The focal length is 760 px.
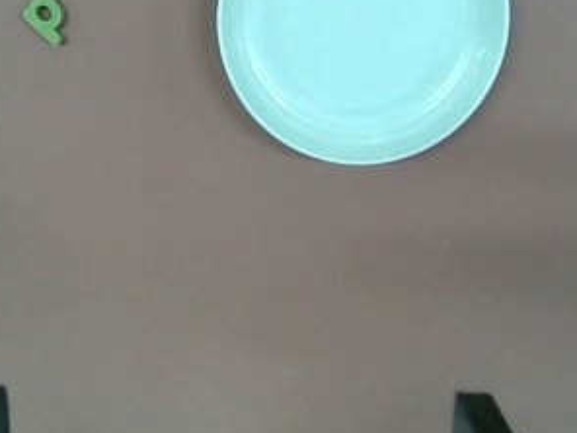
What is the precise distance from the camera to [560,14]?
1.716 ft

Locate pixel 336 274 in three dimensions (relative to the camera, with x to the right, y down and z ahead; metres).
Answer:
(0.037, 0.043, 0.592)

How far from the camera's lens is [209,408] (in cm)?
63.3

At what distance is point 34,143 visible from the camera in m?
0.554

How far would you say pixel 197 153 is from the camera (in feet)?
1.830

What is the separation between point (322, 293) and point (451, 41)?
216 millimetres

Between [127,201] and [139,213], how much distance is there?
0.49 inches

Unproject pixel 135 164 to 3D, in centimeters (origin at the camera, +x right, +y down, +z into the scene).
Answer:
(-11.4, -3.9, 56.0)

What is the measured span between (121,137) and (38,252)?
115 mm

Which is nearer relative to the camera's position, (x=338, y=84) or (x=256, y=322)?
(x=338, y=84)

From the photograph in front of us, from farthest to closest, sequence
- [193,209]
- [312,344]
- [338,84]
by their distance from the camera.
[312,344] → [193,209] → [338,84]

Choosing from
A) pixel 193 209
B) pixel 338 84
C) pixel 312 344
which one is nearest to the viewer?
pixel 338 84

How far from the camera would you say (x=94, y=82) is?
53.8 cm

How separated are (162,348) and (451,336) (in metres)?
0.229

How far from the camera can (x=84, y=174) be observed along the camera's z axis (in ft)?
1.847

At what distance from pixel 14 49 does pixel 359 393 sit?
0.377 meters

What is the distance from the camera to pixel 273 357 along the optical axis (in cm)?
61.8

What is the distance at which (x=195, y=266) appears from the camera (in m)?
0.589

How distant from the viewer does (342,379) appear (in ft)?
2.048

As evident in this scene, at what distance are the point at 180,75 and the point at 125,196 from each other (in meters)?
0.102

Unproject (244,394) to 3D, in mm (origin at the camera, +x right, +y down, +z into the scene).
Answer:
(-36, 143, 629)

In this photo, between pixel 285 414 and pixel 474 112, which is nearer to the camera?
pixel 474 112
